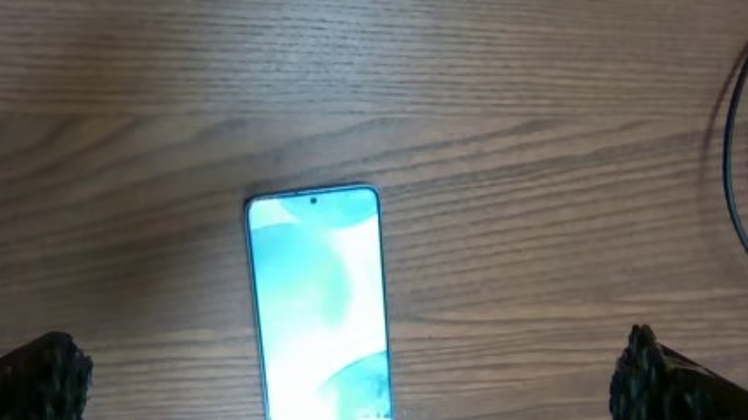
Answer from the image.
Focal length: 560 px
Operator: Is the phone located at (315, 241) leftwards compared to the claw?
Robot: yes
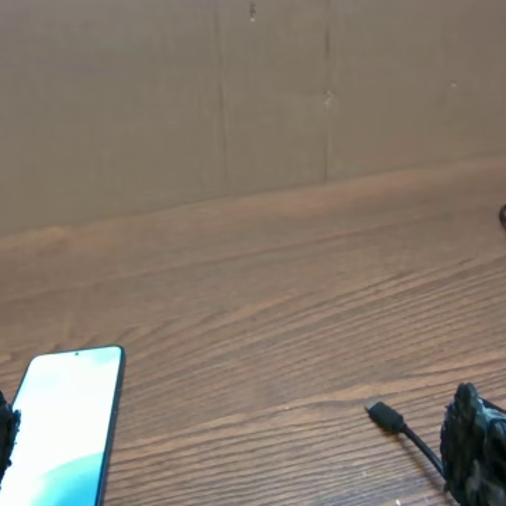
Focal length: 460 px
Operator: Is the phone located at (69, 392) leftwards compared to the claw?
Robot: yes
